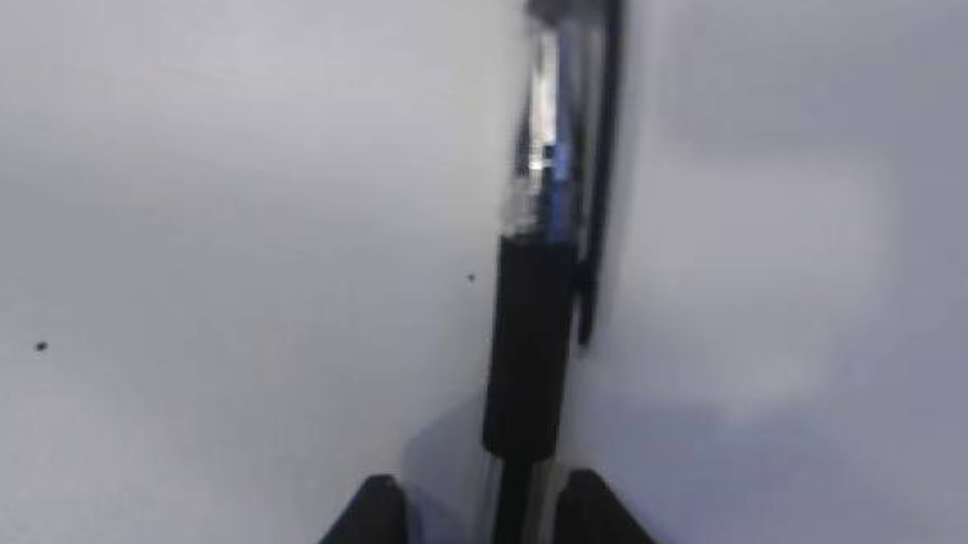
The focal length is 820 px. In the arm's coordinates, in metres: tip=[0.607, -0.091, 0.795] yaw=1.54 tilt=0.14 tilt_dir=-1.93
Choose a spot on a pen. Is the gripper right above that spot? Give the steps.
Pen: pixel (563, 161)
Spot straight below the gripper: (477, 485)
Offset right in the picture ≈ 0.012 m
Offset up in the picture ≈ 0.048 m
Picture right, in the arm's axes = (cos(yaw), sin(yaw)) = (cos(1.54), sin(1.54)) = (0.031, 1.000)
Picture up, in the arm's axes = (-sin(yaw), cos(yaw)) = (-1.000, 0.031)
Move = offset right × picture right + offset up × picture up = 0.012 × (0.031, 1.000) + 0.048 × (-1.000, 0.031) = (-0.048, 0.013) m
Goal = tip + move = (0.607, -0.091) + (-0.048, 0.013) = (0.559, -0.078) m
Distance to move = √((-0.048)² + 0.013²) = 0.050 m
Lined up (within 0.02 m)? 0.050 ≥ 0.02, so no
